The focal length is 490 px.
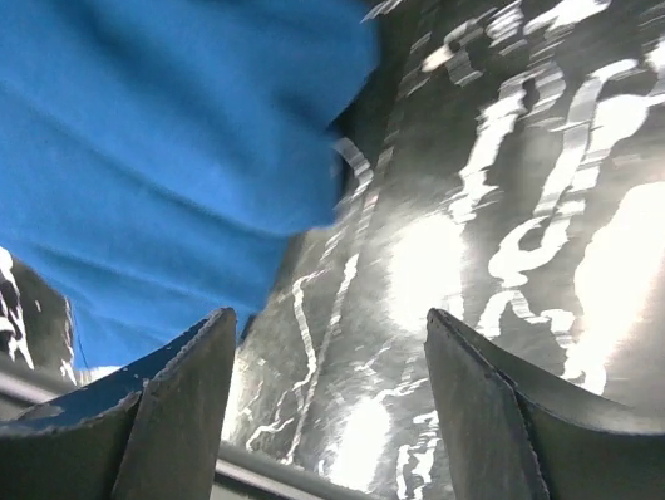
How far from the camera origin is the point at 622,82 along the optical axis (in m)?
0.197

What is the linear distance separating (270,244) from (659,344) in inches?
7.56

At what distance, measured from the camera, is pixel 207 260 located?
217 mm

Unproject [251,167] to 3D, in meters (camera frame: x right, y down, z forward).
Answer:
(-0.032, -0.032, 0.193)

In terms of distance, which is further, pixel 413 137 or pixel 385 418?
pixel 385 418

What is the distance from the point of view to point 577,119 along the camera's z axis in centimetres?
20.6

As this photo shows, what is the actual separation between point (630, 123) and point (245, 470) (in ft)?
0.980

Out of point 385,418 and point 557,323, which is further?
point 385,418

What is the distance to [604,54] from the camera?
195 mm

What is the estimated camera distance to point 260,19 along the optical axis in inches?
7.29

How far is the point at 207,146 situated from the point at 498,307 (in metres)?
0.158

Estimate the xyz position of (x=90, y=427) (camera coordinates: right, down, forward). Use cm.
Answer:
(-3.2, 2.3, 6.4)

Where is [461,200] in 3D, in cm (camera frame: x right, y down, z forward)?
(6.0, -2.3, 22.9)

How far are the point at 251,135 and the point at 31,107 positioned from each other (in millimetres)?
82

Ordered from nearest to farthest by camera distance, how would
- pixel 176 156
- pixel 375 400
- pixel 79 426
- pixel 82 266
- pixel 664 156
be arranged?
pixel 79 426
pixel 176 156
pixel 664 156
pixel 82 266
pixel 375 400

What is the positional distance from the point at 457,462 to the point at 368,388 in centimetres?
17.0

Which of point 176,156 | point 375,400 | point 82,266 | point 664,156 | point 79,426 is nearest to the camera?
point 79,426

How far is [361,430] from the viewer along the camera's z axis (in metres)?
0.292

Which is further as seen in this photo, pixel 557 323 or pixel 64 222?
pixel 557 323

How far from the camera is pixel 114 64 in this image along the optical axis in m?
0.177

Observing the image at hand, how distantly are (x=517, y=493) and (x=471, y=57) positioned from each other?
0.588 ft

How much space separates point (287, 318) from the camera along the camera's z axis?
0.275 metres

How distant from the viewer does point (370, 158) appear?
232 millimetres
